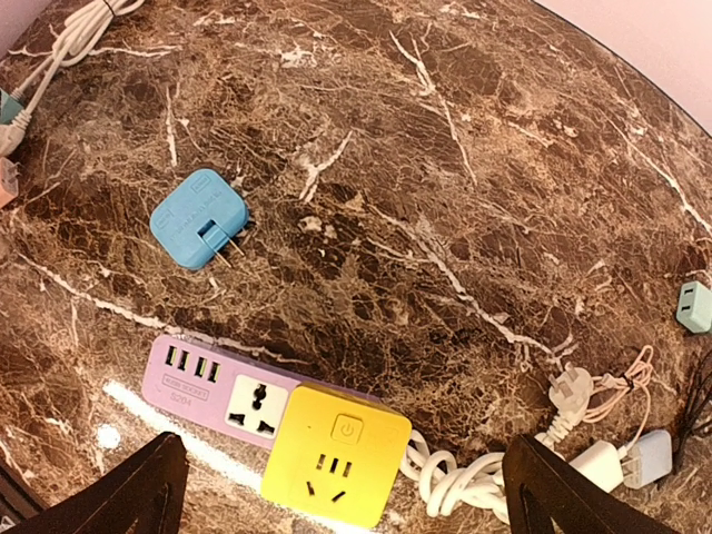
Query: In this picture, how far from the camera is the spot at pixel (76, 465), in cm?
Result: about 23.0 cm
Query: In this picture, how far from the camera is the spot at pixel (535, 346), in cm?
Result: about 26.4 cm
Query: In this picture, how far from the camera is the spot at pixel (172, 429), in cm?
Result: about 24.2 cm
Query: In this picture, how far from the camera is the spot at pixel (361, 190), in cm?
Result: about 28.1 cm
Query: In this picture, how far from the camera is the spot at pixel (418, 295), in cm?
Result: about 26.8 cm
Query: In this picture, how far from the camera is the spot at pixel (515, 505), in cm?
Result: about 8.3 cm
